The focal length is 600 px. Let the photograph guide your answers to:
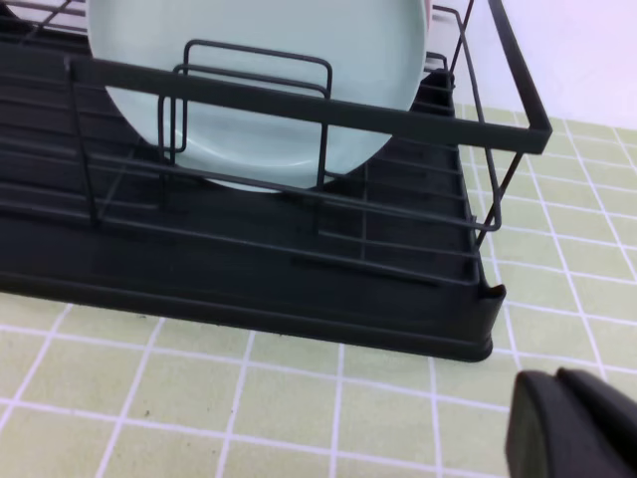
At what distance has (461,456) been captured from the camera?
27.9 cm

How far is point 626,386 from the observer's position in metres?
0.33

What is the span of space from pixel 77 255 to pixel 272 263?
0.343 feet

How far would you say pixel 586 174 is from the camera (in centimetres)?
49.6

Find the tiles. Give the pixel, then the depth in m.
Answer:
[280,399], 0.286 m

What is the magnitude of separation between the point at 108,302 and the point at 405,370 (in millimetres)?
157

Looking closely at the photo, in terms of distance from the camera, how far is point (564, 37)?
1.708 feet

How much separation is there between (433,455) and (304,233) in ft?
0.49

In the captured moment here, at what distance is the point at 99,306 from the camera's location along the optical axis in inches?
12.35

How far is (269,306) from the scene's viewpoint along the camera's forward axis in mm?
320

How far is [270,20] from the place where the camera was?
1.069 feet

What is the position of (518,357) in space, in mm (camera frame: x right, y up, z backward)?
(114, -55, -332)

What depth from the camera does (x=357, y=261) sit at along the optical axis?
0.35m

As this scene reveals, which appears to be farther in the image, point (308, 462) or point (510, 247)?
point (510, 247)

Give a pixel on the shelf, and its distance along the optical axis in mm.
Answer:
[468,330], 316 mm

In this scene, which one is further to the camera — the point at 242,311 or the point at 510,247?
the point at 510,247

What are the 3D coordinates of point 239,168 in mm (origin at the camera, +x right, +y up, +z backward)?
(-43, 55, -376)

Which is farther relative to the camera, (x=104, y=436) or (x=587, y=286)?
(x=587, y=286)

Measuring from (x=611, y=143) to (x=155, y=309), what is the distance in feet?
1.44
